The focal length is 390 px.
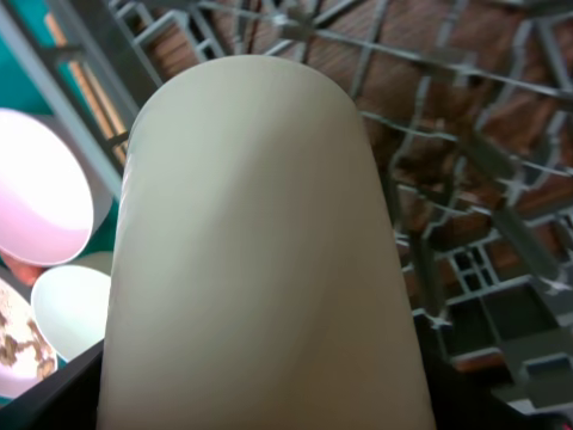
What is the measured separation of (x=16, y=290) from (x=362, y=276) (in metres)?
0.39

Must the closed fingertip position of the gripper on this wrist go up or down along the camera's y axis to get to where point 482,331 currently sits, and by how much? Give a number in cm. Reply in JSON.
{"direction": "down", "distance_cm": 4.0}

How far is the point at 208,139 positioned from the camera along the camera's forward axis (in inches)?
3.08

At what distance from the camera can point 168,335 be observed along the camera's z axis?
62 millimetres

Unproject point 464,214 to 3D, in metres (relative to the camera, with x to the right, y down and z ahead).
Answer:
(0.107, 0.000, 0.241)

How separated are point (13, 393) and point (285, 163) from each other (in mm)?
510

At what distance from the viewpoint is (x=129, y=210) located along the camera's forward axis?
81 millimetres

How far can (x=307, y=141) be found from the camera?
81mm

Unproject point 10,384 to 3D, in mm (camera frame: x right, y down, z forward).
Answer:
(-318, 195, 421)

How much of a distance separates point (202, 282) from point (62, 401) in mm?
30

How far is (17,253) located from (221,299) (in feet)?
1.01

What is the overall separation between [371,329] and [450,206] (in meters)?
0.19

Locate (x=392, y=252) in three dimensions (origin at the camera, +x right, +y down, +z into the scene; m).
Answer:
(0.023, 0.008, 0.085)

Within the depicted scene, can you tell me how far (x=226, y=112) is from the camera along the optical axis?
81mm

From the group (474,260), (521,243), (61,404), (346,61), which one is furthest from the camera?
(474,260)

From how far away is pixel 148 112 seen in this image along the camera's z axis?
9.3cm

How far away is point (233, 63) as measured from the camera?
8.9 cm

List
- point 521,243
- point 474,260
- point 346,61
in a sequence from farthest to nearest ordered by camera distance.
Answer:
1. point 474,260
2. point 346,61
3. point 521,243

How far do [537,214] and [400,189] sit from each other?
8.2 centimetres

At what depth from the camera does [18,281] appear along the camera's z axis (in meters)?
0.35

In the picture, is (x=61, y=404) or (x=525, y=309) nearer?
(x=61, y=404)

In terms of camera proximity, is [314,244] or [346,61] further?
[346,61]

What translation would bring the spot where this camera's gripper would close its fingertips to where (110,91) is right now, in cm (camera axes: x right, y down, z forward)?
(-8.9, -10.2, 11.0)

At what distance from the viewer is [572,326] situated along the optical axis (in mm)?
222

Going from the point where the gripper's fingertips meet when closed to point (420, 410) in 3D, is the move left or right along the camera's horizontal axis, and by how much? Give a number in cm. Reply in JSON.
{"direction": "right", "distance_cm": 3.0}

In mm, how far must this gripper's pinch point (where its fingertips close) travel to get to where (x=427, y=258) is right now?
188

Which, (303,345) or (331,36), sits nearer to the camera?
(303,345)
